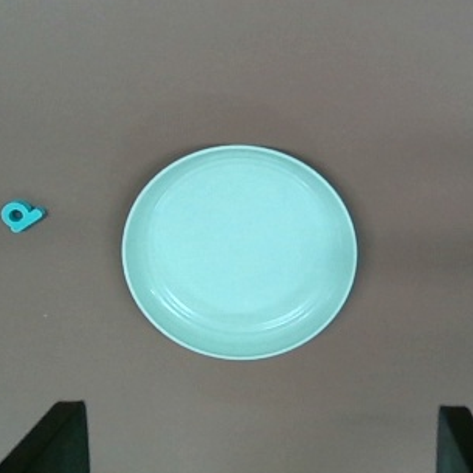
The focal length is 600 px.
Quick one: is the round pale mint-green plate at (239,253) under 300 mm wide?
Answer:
yes
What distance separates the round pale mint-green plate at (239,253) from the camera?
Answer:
53.2 cm
